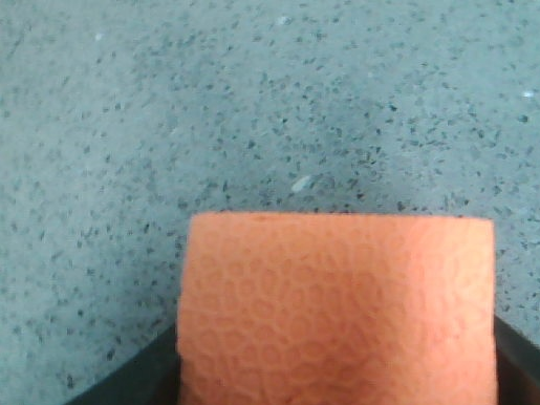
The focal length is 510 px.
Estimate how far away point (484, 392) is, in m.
0.088
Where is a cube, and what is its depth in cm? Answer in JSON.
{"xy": [335, 358], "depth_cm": 9.0}
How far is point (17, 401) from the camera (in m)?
0.158
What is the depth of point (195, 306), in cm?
9.5
